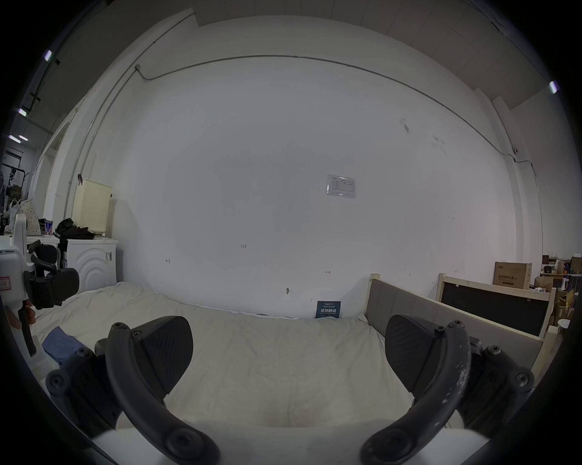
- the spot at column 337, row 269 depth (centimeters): 118.6
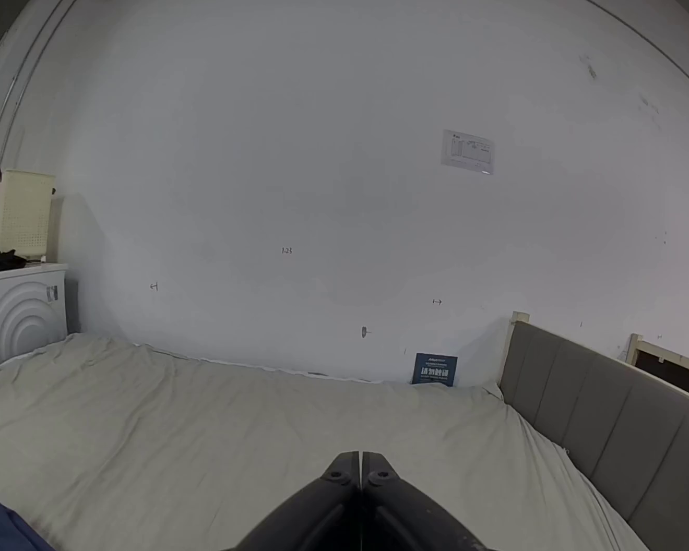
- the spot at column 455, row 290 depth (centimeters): 111.8
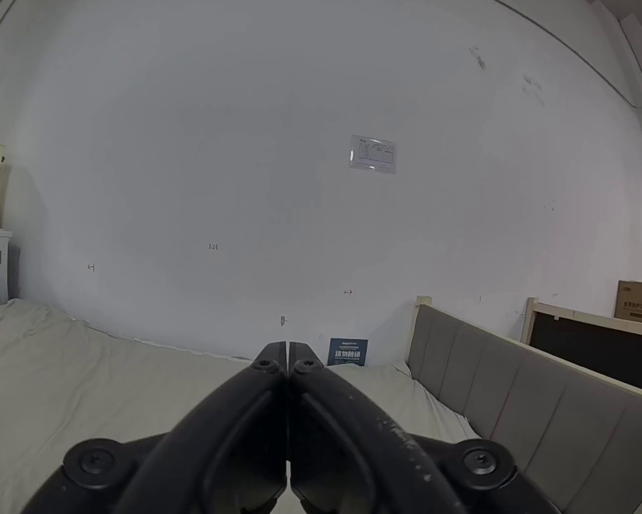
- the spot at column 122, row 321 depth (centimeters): 107.9
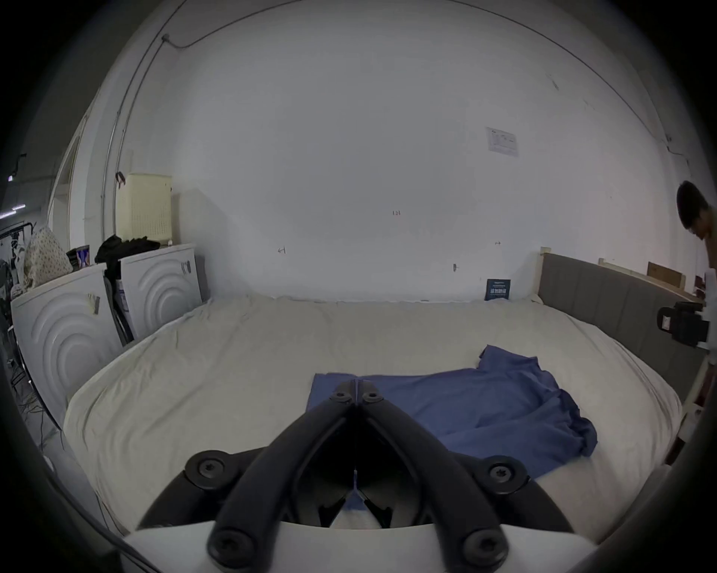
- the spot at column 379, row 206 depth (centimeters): 105.7
